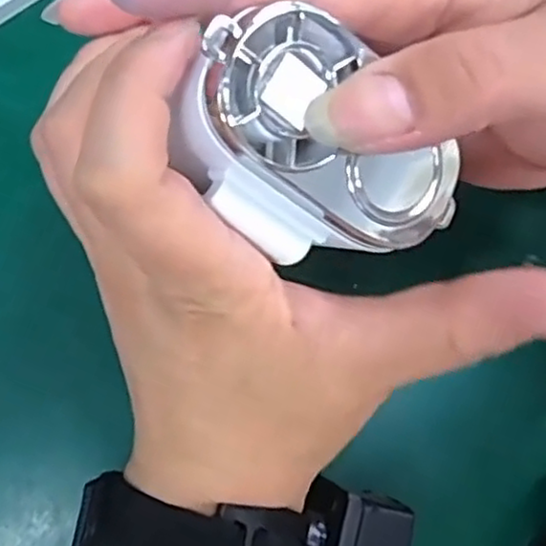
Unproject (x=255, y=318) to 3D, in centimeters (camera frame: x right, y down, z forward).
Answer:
(-0.5, 1.0, 15.9)

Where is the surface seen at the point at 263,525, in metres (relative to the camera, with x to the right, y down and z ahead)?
(-0.004, 0.065, 0.187)

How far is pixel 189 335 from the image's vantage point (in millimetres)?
163

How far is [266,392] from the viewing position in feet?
0.54

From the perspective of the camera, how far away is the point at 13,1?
28.5 cm

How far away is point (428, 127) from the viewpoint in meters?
0.14

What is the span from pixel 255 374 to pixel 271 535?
0.168 feet

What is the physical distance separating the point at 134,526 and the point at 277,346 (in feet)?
0.24

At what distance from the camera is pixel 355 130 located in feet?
0.47

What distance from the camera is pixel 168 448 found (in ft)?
0.60

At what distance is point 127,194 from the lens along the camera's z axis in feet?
0.43

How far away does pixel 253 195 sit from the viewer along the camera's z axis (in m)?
0.15

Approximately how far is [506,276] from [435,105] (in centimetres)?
4.0

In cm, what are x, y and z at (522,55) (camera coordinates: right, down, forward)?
(4.9, -4.4, 14.2)

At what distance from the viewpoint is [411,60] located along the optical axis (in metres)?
0.14
